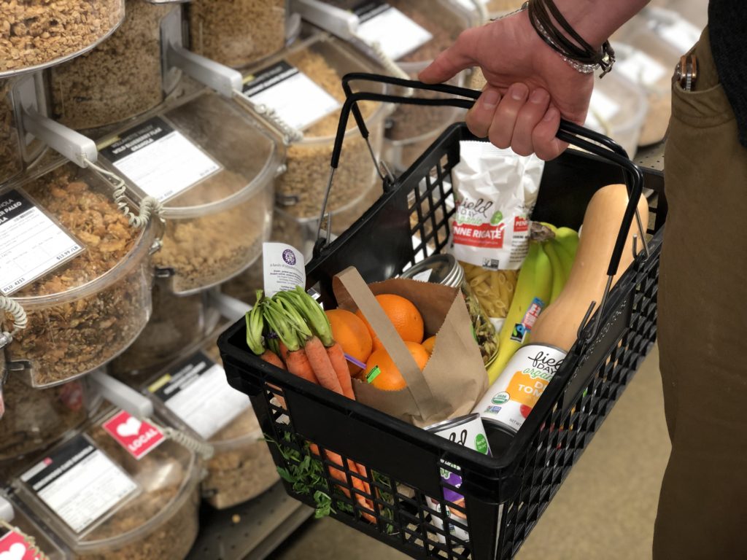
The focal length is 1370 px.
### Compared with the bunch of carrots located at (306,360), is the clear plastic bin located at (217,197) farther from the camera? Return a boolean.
True

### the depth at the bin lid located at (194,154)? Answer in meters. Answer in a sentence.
Looking through the camera, the bin lid located at (194,154) is about 1.88 meters away.

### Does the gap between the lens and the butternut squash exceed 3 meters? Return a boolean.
False

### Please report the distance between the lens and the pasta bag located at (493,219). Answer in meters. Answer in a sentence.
From where the picture was taken, the pasta bag located at (493,219) is about 1.70 meters away.

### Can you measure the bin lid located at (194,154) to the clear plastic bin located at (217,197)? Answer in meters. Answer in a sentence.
The 3D distance between the bin lid located at (194,154) and the clear plastic bin located at (217,197) comes to 0.07 meters.

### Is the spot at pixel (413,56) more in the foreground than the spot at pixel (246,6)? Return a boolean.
False

